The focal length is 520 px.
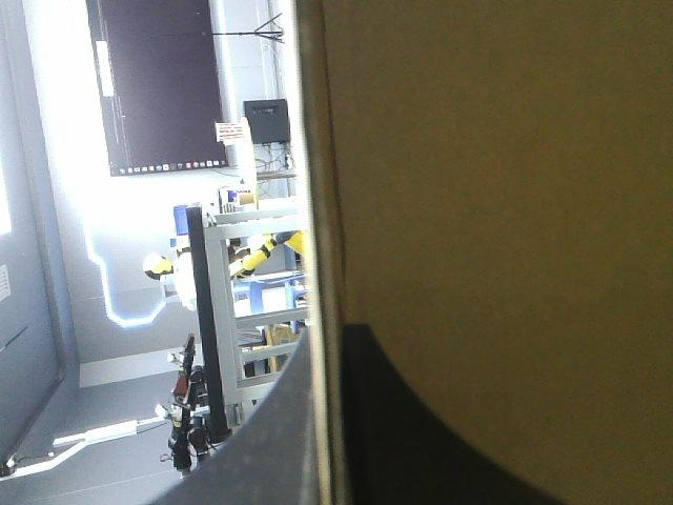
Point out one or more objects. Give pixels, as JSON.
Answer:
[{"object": "board", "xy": [494, 189]}]

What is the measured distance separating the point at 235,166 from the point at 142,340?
2101 millimetres

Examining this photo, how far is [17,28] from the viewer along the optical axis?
4.734m

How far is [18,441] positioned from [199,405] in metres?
3.513

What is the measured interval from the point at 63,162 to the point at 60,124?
358 mm

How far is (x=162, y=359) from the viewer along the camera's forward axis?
217.97 inches

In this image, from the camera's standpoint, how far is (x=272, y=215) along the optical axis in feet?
6.857

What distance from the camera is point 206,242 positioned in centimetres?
182.3

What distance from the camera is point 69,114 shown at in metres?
4.989

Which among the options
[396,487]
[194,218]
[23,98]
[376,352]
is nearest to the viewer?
[396,487]

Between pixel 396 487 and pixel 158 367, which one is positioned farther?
pixel 158 367

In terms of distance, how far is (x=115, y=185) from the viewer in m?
5.169

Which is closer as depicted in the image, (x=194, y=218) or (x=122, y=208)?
(x=194, y=218)

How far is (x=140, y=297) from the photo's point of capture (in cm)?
543.1

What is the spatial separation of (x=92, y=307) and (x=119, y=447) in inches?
62.09

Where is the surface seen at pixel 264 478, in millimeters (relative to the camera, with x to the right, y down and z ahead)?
(-8, 31, 64)

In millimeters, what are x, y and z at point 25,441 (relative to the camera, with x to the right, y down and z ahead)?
(-2652, 1860, 4545)

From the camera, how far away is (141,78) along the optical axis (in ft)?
16.262
